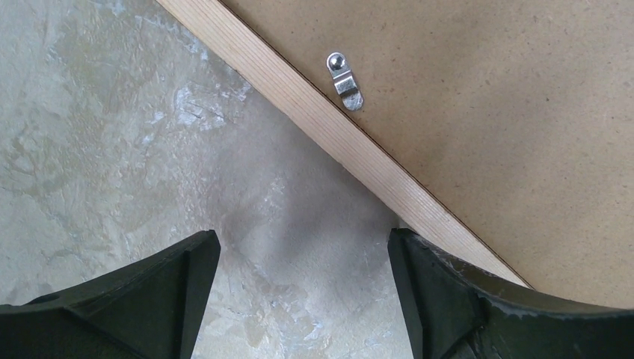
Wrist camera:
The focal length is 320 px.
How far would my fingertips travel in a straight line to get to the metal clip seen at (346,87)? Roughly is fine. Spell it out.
seven centimetres
